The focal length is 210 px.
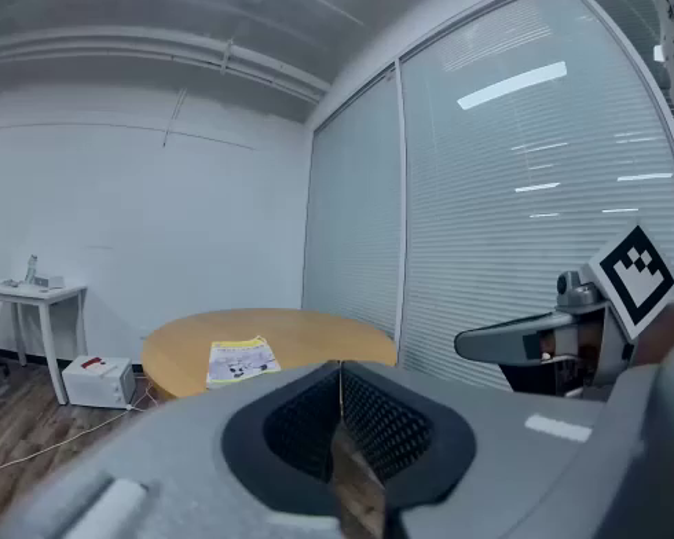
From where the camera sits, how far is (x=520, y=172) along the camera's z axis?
21.85 inches

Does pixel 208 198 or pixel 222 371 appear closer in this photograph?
pixel 222 371

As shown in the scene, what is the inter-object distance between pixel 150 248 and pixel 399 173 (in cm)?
200.8

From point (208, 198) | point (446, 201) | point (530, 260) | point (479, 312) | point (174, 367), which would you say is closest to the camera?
point (174, 367)

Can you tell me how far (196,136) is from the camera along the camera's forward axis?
158.5cm

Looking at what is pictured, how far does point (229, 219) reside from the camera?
1811 millimetres

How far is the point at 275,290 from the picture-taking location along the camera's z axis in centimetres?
205.4

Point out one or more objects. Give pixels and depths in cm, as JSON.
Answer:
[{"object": "book", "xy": [241, 360], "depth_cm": 53.8}]

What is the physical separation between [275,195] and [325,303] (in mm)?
1262

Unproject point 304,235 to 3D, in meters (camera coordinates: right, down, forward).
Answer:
(-0.311, -0.324, 1.962)

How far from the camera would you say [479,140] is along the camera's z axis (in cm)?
67.5

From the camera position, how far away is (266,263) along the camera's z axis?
201.1 cm

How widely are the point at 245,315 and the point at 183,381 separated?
2.253 feet

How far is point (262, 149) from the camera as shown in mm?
1961

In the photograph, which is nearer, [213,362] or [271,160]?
[213,362]

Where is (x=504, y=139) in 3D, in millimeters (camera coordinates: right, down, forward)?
(651, -504, 589)

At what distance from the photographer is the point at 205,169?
5.470ft

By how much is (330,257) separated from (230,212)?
1.101 meters
